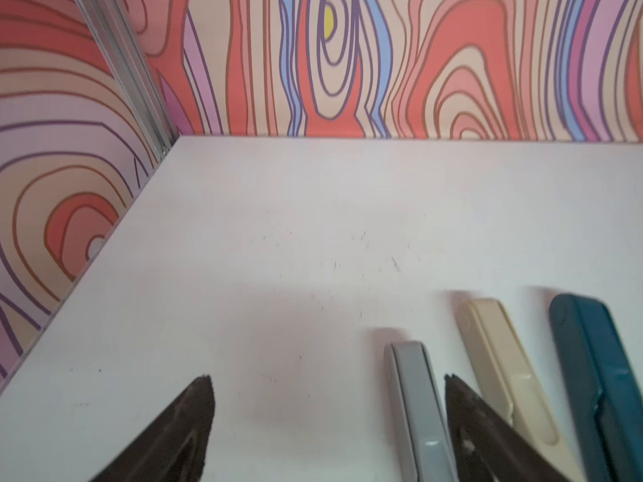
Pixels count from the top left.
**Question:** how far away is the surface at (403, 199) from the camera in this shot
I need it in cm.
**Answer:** about 33.5 cm

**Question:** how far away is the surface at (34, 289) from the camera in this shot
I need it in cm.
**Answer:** about 28.1 cm

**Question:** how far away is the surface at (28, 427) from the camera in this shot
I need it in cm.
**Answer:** about 20.8 cm

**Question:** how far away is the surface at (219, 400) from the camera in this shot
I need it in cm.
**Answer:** about 21.3 cm

